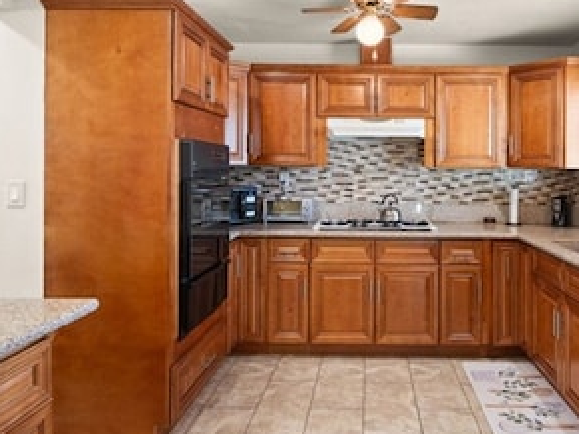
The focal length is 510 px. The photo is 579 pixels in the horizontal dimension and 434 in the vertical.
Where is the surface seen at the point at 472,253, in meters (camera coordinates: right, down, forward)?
(1.36, 0.26, 3.66)

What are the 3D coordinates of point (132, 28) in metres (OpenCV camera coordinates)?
(-0.73, -0.91, 2.52)

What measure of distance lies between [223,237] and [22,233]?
1.06 metres

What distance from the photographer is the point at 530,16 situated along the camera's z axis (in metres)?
3.32

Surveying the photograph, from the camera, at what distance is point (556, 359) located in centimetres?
300

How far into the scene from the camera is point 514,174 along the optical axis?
4.19 m

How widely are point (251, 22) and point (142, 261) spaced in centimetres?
211

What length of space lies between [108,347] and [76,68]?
134 centimetres

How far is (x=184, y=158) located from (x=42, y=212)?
721mm

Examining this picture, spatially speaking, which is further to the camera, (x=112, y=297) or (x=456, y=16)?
(x=456, y=16)

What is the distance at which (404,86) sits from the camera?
13.0ft

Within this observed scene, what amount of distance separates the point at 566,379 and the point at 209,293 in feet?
6.91

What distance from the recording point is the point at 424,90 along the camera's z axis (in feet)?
12.9

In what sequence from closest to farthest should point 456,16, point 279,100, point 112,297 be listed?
point 112,297, point 456,16, point 279,100

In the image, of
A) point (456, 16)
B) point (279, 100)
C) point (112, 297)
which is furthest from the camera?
point (279, 100)

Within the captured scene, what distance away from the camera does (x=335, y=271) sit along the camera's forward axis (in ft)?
12.7

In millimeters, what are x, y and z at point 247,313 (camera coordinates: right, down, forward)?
(-263, 679, 3986)

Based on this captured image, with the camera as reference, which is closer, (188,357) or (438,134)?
(188,357)

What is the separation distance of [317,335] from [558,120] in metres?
2.40

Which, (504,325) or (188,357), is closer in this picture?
(188,357)

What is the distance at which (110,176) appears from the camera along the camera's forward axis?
2636mm

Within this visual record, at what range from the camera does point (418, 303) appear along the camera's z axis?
12.3ft

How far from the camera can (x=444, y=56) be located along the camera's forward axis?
422 centimetres
